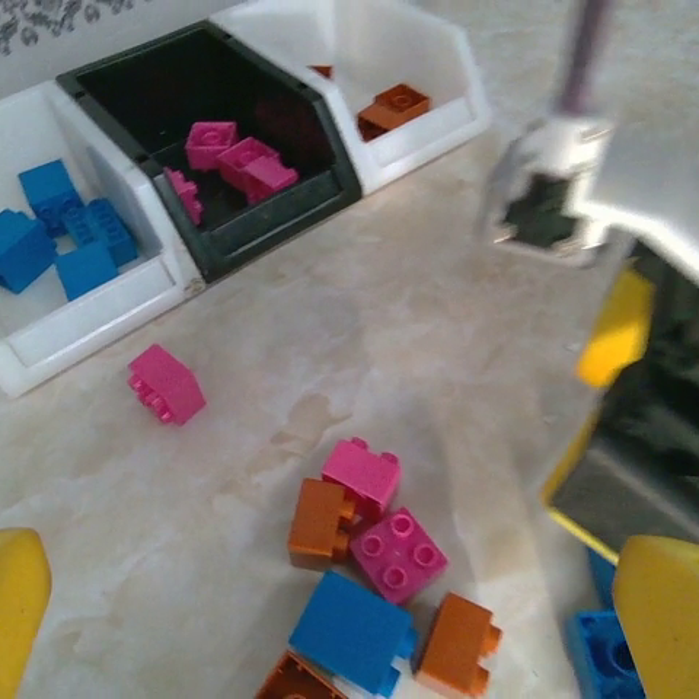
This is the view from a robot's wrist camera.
**A point one quarter of the way from the orange brick at (287, 670) toward the orange-brown brick at (462, 637) lies on which side of the orange brick at (287, 670), right or left?**
right

**If detections are sorted by top-left-origin y in descending order, which comes first, the orange brick at (287, 670) or the magenta brick at (395, 552)?**
the orange brick

**From the camera's angle, does the orange brick at (287, 670) head right if it's pushed away from the orange-brown brick at (462, 637)?**
no

